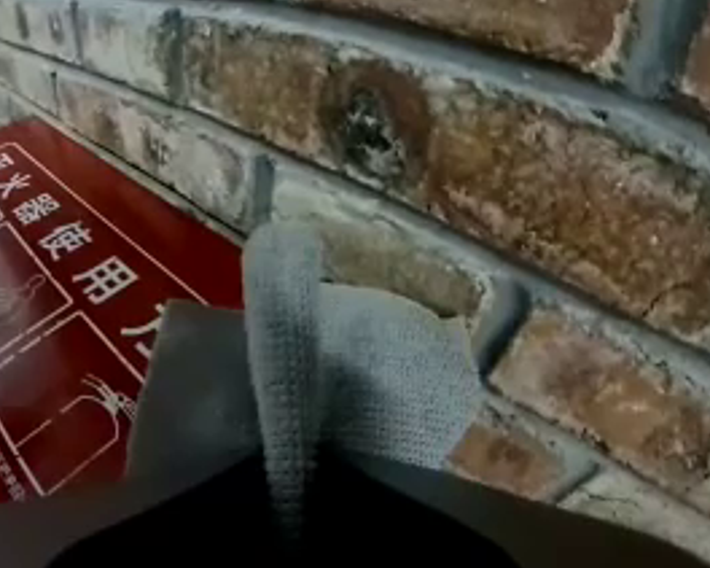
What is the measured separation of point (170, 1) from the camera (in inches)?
5.89

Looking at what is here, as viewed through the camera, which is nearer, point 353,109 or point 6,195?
point 353,109

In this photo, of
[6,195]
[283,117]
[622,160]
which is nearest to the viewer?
[622,160]

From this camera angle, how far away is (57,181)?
0.190 meters

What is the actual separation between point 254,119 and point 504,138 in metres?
0.103

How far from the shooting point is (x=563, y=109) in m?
0.099

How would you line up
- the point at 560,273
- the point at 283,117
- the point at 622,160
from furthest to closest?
the point at 283,117, the point at 560,273, the point at 622,160

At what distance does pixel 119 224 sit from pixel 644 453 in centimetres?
24.2

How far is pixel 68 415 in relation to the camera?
4.29 inches

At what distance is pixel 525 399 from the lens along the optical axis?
15.5cm

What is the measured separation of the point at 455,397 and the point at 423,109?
3.63 inches

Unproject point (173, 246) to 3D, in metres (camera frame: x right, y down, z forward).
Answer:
(-0.080, -0.016, 0.168)

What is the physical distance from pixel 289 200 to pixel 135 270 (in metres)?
0.073

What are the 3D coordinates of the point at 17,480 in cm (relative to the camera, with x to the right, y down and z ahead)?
(-9.7, 6.1, 9.1)

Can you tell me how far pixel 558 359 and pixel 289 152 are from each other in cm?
12.9

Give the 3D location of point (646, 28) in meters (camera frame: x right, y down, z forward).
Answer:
(0.072, -0.059, 0.077)

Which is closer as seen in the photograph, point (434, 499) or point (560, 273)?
point (434, 499)

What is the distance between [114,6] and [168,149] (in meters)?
0.088

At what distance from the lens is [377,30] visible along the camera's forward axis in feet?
0.373

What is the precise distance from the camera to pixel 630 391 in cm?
12.7

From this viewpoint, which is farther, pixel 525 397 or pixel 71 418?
pixel 525 397

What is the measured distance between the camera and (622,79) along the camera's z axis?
0.087 m

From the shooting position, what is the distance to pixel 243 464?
0.089 m
